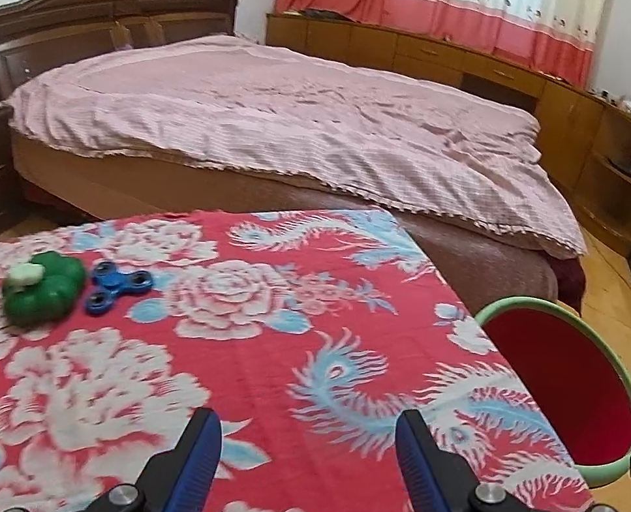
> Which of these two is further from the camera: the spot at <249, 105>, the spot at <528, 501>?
the spot at <249, 105>
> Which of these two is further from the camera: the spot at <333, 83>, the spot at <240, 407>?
the spot at <333, 83>
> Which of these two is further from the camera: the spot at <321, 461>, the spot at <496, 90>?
the spot at <496, 90>
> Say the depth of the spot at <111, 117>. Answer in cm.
approx. 107.3 centimetres
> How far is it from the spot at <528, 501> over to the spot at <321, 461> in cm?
approx. 15.5 centimetres
